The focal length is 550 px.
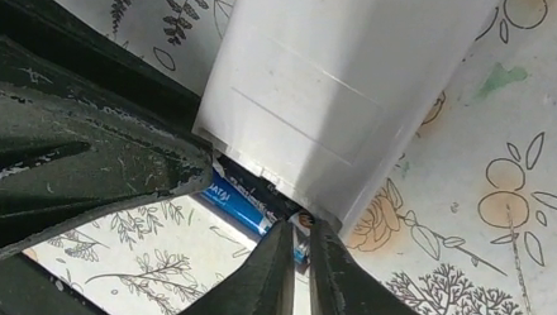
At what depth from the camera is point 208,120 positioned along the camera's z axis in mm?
152

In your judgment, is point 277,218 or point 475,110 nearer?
point 475,110

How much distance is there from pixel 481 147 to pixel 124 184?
0.092 metres

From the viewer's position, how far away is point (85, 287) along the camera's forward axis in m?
0.244

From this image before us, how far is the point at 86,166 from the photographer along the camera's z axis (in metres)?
0.137

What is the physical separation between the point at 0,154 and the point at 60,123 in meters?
0.016

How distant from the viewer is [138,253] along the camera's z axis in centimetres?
21.7

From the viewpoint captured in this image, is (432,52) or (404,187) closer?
(432,52)

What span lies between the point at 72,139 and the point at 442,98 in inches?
3.57

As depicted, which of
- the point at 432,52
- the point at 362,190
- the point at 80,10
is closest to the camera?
the point at 432,52

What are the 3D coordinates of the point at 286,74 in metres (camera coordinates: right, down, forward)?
(0.002, -0.020, 0.133)

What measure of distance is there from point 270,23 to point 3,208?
0.266 feet

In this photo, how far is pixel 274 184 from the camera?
151mm

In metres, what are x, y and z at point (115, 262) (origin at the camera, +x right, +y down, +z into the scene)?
(-0.066, 0.043, 0.226)

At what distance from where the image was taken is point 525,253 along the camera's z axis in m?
0.142

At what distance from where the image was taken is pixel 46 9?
140mm

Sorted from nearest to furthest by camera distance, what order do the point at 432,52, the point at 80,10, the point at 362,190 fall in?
the point at 432,52 → the point at 362,190 → the point at 80,10

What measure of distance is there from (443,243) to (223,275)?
8.4cm

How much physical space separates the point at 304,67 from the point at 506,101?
0.162ft

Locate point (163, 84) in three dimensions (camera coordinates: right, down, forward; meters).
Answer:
(-0.032, -0.020, 0.155)

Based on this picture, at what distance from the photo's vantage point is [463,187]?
0.470ft

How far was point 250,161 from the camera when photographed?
151mm
